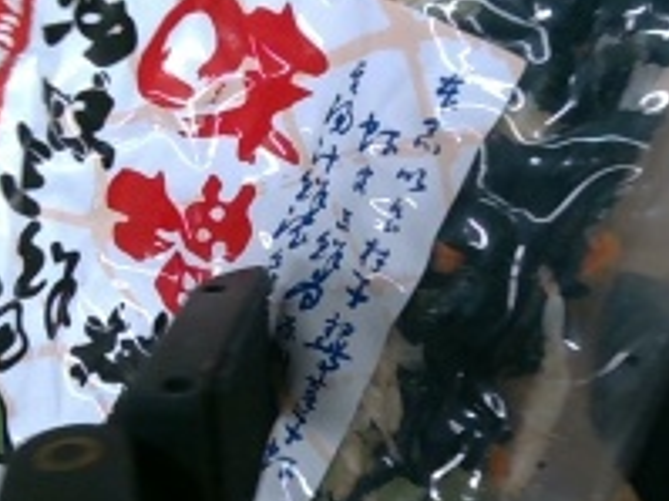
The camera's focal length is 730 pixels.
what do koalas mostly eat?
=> koalas mostly eat eucalyptus leaves.
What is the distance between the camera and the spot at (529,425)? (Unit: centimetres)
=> 9.8
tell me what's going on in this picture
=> it's a close-up of a shiny see-through packet with a white label covered in red, black and blue chinese-style writing. dark, pale and orange bits that look like dried food show through the plastic on the right. a black part, probably the gripper, pokes in at the lower left.
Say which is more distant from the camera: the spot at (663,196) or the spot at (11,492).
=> spot at (663,196)
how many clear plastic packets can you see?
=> there's one clear plastic packet.
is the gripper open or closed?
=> can't tell, not enough of it shows
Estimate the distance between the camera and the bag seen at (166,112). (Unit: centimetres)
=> 12.2
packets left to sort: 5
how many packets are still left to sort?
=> 5 packets
